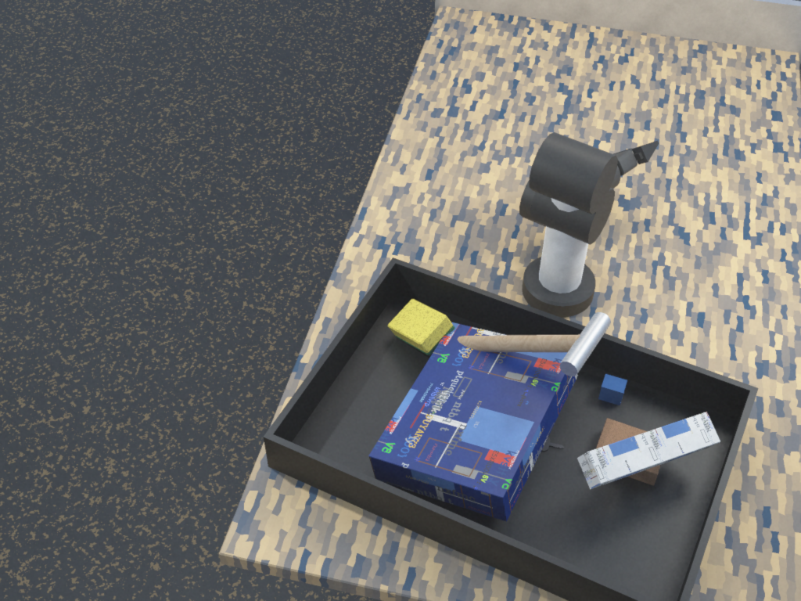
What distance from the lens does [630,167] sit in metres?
1.747

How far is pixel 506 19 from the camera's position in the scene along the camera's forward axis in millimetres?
2283

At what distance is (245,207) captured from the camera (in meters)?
3.128

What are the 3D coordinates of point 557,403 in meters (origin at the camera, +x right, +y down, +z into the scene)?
(0.228, 0.149, 1.461)

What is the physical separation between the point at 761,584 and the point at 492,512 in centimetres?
36.9

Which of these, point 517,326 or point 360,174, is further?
point 360,174

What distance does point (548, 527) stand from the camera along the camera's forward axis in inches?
54.93

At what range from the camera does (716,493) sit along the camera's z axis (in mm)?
1350

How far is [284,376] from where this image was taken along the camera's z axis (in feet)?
8.778

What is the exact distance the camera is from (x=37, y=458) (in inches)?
98.26

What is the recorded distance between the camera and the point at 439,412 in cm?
145.0

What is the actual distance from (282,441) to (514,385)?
34.3 cm

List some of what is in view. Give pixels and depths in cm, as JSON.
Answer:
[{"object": "box", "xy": [473, 425], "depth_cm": 142.1}, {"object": "block", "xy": [612, 389], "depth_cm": 152.1}]

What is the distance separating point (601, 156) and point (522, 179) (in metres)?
0.461

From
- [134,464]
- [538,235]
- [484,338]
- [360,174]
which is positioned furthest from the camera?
[360,174]

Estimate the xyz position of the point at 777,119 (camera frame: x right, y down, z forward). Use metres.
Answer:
(0.761, -0.366, 2.034)

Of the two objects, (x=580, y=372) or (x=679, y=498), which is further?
(x=580, y=372)

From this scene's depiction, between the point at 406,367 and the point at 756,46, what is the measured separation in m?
1.191
